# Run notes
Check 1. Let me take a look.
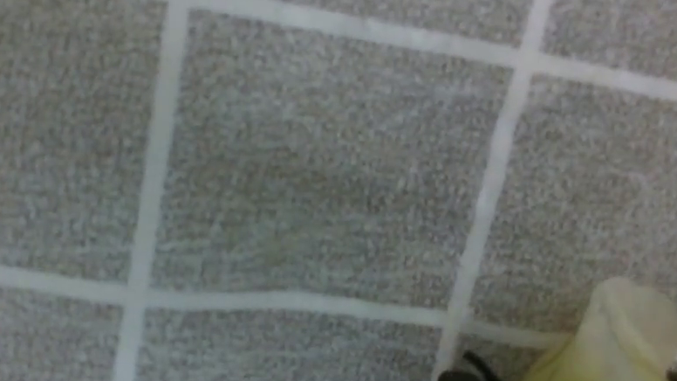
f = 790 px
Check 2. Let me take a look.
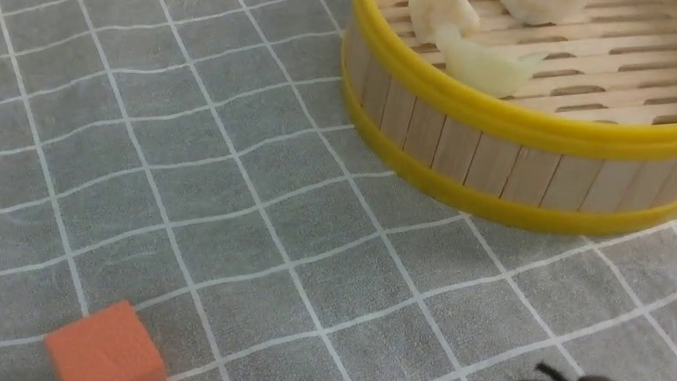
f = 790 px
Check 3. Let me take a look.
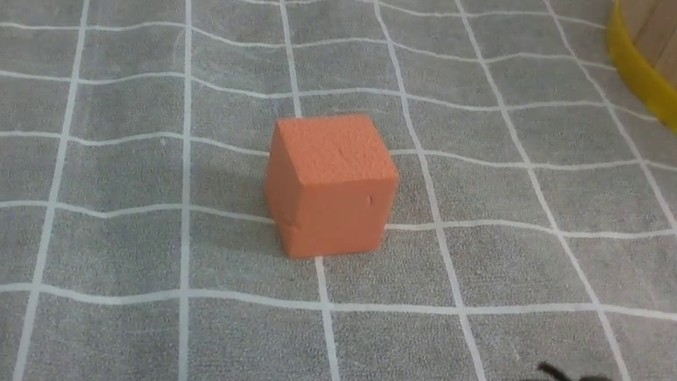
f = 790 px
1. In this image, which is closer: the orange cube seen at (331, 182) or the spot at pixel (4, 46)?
orange cube seen at (331, 182)
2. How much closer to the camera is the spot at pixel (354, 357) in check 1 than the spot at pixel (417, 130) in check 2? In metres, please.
0.279
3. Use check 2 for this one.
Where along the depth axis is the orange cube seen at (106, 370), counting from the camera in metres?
0.288
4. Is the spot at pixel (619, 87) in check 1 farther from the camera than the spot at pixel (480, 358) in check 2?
no
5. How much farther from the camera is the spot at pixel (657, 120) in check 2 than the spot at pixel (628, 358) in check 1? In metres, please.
0.309
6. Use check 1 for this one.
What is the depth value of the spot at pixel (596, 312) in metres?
0.120
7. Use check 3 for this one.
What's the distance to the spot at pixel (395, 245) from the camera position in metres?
0.297
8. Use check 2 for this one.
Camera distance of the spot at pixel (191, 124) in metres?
0.435
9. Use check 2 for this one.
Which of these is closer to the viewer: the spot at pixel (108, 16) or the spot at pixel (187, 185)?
spot at pixel (187, 185)
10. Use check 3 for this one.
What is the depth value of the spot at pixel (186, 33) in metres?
0.369
